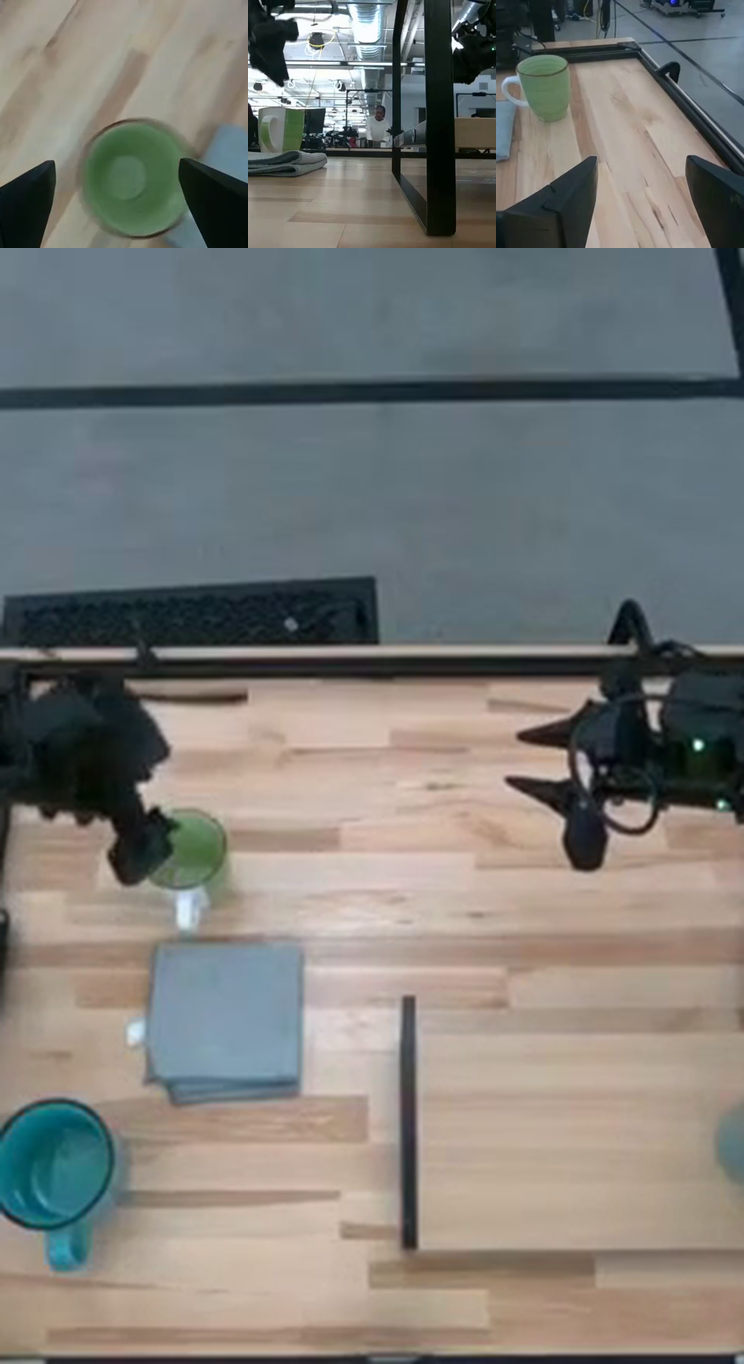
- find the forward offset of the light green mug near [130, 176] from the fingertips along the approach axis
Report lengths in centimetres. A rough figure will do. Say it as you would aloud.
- Five centimetres.
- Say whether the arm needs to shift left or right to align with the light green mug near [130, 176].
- Right.
